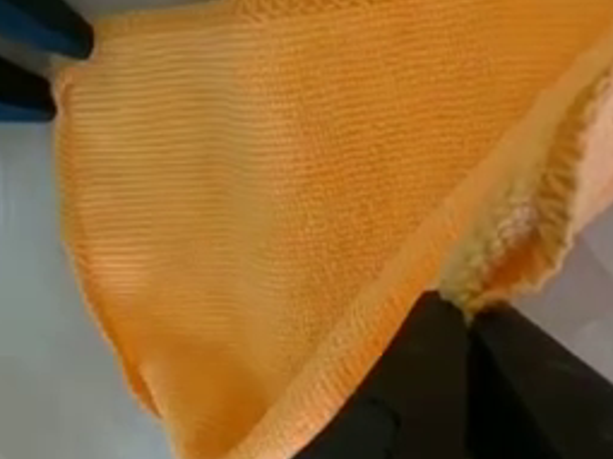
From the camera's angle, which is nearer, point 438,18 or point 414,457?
point 414,457

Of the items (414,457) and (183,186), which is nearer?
(414,457)

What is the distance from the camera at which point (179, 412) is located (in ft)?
0.667

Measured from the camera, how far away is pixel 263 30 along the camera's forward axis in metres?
0.184

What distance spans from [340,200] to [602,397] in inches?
4.60

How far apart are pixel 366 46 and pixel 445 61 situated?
0.061 feet

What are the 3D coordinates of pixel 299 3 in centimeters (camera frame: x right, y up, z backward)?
(-0.1, 5.2, -17.9)

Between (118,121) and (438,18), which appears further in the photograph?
(118,121)

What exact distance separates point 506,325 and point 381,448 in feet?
0.111

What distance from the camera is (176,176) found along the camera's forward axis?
0.204m

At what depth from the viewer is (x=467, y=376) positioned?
87 millimetres

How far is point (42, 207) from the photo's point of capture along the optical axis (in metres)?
0.229

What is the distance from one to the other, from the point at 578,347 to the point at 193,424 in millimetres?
99

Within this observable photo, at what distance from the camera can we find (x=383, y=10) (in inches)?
6.85

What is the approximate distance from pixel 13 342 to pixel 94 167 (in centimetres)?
7.3

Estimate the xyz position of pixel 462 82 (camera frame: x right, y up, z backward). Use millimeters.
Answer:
(35, 33, -171)

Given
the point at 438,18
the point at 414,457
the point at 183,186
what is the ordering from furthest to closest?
1. the point at 183,186
2. the point at 438,18
3. the point at 414,457

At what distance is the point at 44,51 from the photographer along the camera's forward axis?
206 mm

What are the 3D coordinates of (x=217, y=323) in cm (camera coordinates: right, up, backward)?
(-2.2, -2.4, -20.5)

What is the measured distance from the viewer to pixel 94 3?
203 millimetres

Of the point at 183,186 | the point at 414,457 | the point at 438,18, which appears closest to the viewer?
the point at 414,457

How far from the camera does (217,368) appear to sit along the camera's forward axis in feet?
0.669

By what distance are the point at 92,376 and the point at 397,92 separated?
0.131 m
